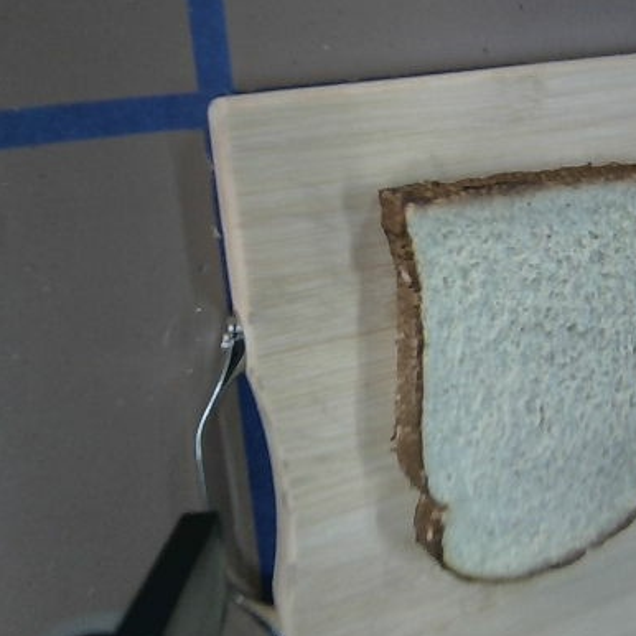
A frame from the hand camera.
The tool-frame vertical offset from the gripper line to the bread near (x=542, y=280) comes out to 4.0 cm up.
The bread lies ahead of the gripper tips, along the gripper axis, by 8.8 cm.
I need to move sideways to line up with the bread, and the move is 3.5 cm right.
